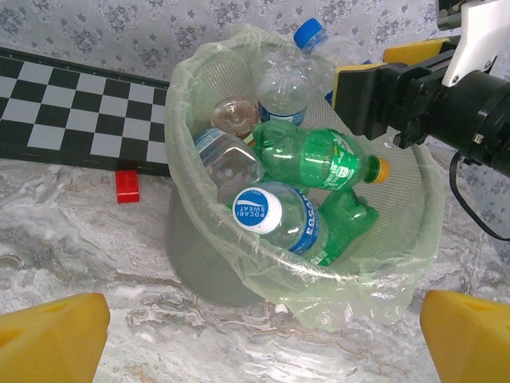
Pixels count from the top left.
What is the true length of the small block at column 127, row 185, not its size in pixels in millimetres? About 52mm
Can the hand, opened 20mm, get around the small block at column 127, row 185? No
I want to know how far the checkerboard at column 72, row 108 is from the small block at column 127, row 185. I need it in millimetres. About 151mm
